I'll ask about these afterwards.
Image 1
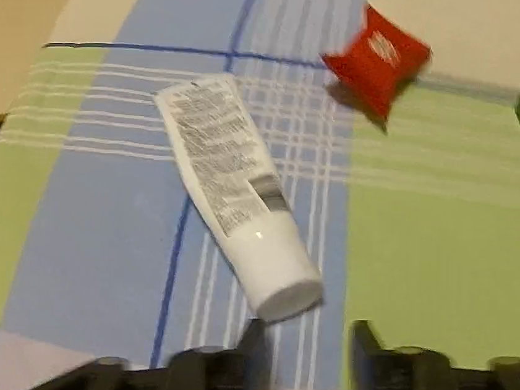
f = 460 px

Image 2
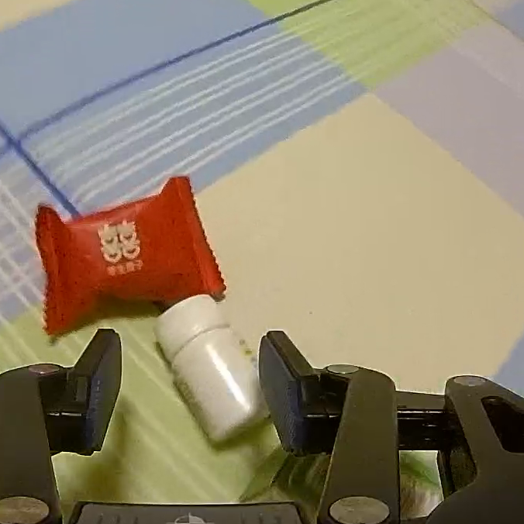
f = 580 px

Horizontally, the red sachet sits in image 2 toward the left.
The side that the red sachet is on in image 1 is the right.
